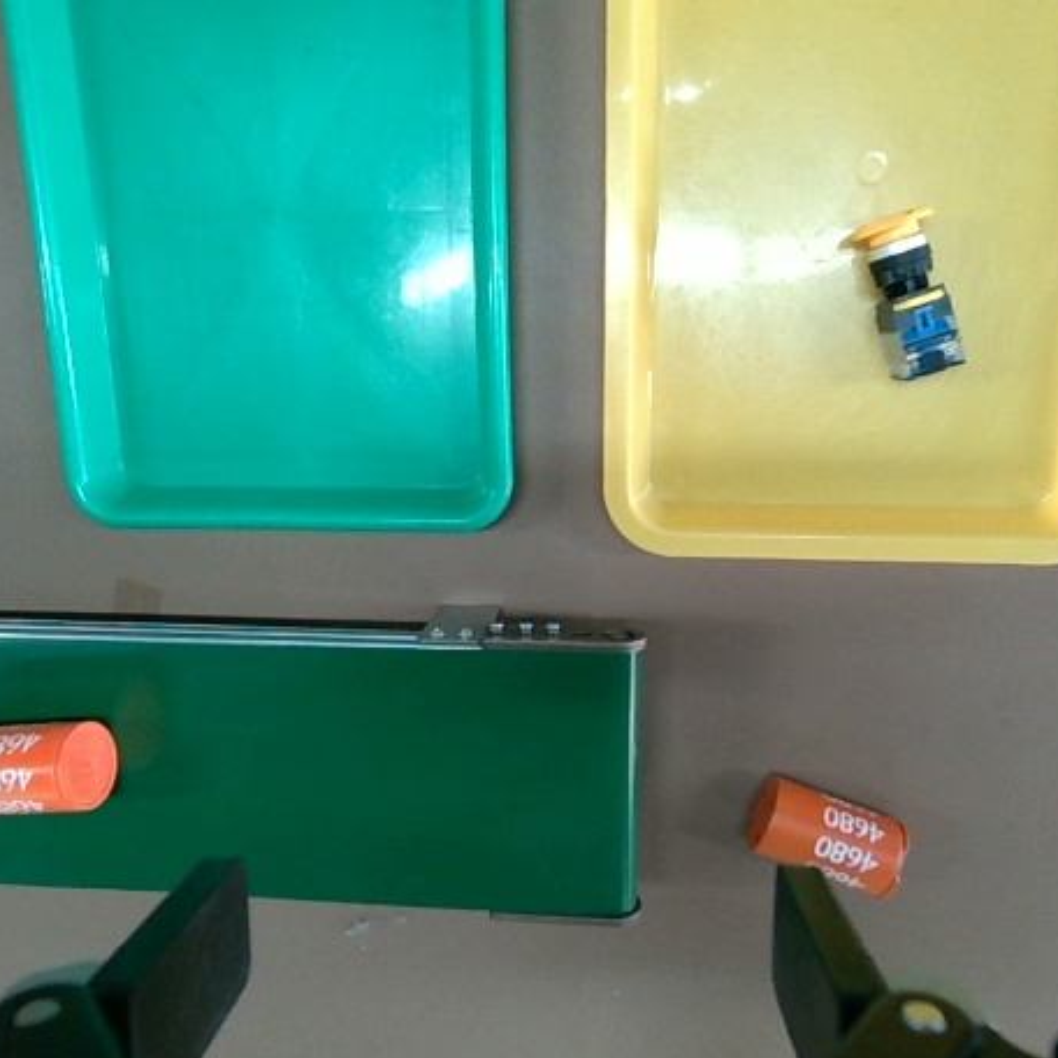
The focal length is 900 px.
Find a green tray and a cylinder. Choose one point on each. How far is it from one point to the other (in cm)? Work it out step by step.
Green tray: pixel (265, 184), depth ≈ 47.5 cm
Cylinder: pixel (24, 766), depth ≈ 46.0 cm
Difference across the image ≈ 33.0 cm
Depth difference = 47.5 − 46.0 = 1.5 cm
Straight-line distance = √(difference across the image² + depth difference²) = √(33.0² + 1.5²) = 33.0 cm
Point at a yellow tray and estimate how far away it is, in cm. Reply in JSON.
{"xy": [776, 126], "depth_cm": 44.6}
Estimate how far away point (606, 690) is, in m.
0.454
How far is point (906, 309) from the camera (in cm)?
42.9
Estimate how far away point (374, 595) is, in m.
0.524
